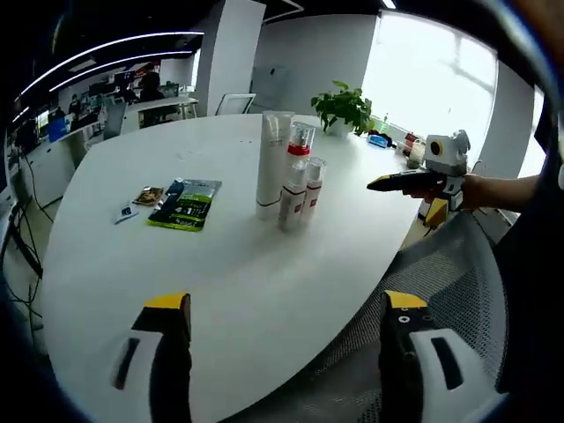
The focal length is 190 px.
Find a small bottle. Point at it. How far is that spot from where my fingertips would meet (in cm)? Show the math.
Where the fingertips would meet: at (282, 282), depth ≈ 12.4 cm
Small bottle: at (293, 197), depth ≈ 27.3 cm
Ahead = object depth - fingertip depth = 27.3 - 12.4 = 14.9 cm
Right of the fingertips ≈ 1.3 cm
Down from the fingertips ≈ -6.9 cm
Distance = sqrt(ahead^2 + right^2 + down^2) = sqrt(14.9^2 + 1.3^2 + (-6.9)^2) = 16.5 cm
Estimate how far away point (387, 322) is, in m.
0.07
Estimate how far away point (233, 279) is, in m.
0.23
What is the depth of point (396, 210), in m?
0.45
